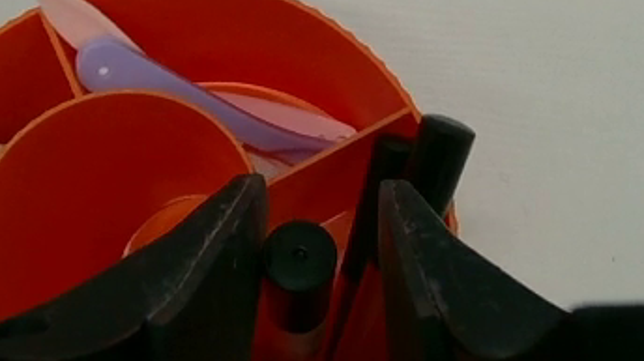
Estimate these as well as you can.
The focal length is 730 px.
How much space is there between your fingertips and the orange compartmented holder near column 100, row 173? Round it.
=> Approximately 0.06 m.
